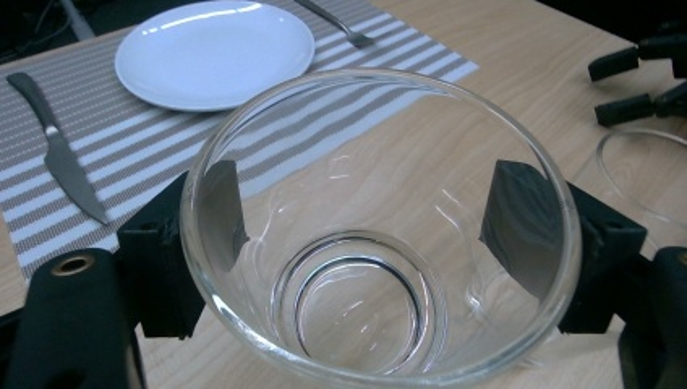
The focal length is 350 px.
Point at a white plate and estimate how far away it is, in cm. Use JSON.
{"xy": [211, 52], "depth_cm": 37.8}
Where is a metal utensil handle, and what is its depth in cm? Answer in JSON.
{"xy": [20, 80], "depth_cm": 34.2}
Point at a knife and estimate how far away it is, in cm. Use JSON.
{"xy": [65, 169], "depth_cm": 28.3}
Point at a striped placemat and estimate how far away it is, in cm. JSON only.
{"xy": [136, 141], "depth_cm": 30.7}
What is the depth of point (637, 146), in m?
0.214
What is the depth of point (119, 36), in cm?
40.4
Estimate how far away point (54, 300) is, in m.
0.057
